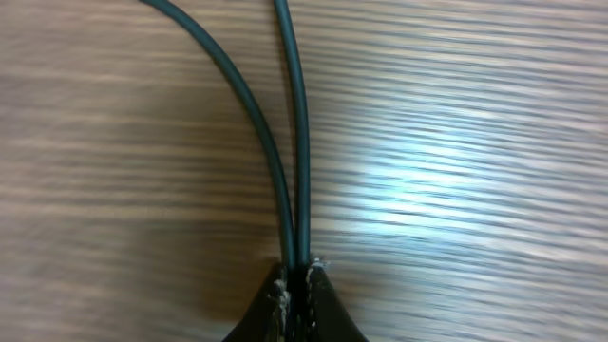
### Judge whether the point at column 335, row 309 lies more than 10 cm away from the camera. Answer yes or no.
no

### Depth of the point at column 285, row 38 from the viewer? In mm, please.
About 100 mm from the camera.

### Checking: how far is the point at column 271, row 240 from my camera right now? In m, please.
Maybe 0.101 m.

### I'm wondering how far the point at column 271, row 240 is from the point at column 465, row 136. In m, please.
Close to 0.071 m.

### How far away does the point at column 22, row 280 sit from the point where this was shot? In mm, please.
105 mm or so.

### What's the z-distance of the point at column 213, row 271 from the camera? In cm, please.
Its depth is about 10.2 cm.

